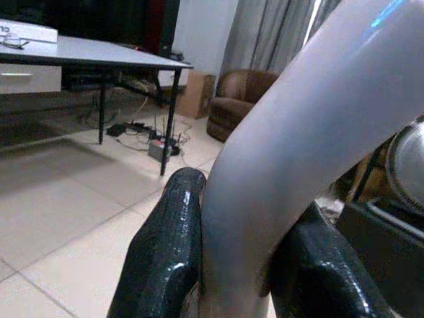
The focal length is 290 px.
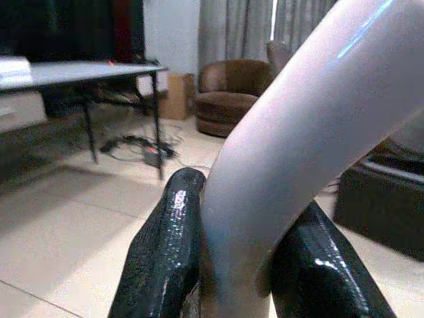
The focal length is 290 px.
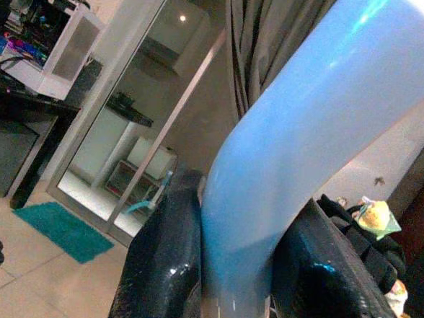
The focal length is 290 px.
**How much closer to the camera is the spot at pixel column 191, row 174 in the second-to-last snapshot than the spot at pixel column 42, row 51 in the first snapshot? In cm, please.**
78.2

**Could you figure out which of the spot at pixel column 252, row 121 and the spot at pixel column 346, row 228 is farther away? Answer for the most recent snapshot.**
spot at pixel column 346, row 228

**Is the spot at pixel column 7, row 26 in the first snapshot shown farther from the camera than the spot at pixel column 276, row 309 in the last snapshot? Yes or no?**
Yes.

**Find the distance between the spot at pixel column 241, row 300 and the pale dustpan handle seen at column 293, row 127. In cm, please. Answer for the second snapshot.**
4.5

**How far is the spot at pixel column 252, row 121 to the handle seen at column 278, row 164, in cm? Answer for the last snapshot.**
1.0

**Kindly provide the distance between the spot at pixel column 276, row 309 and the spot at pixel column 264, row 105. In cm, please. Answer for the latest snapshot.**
5.0

